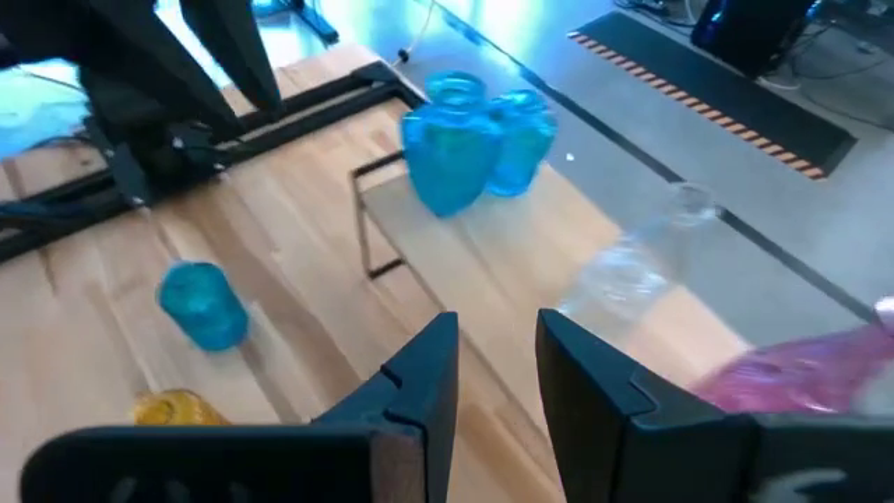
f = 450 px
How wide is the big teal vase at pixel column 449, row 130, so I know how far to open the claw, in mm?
81 millimeters
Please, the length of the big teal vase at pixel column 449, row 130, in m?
0.120 meters
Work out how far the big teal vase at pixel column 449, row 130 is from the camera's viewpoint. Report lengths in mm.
360 millimeters
